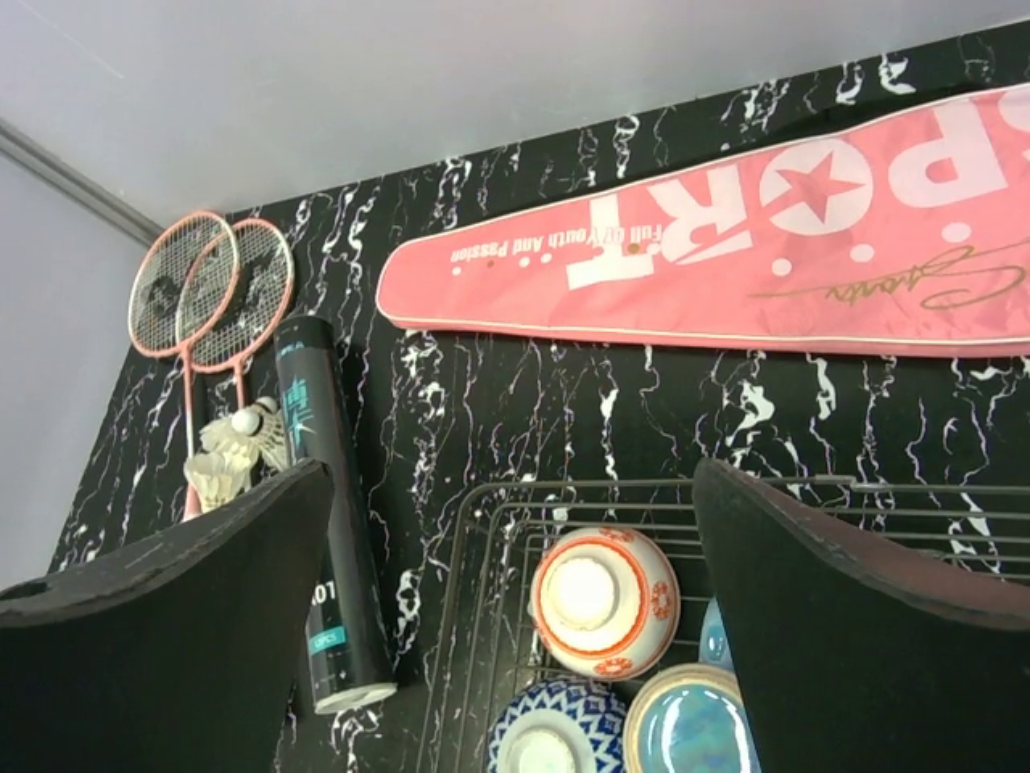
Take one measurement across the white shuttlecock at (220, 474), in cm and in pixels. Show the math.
Physical size ≈ 5.7 cm
Edge pixels: (193, 487), (242, 464)
Size in the image = √((242 - 193)² + (487 - 464)²) = 54 px
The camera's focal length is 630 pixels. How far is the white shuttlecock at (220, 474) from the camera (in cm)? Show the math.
Distance from the camera = focal length × physical size / size in the image = 630 × 5.7 / 54 = 66.5 cm
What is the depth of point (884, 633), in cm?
7.3
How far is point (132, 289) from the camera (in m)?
0.92
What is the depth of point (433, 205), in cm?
76.2
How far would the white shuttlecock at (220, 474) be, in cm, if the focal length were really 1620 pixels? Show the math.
Distance from the camera = focal length × physical size / size in the image = 1620 × 5.7 / 54 = 171.0 cm
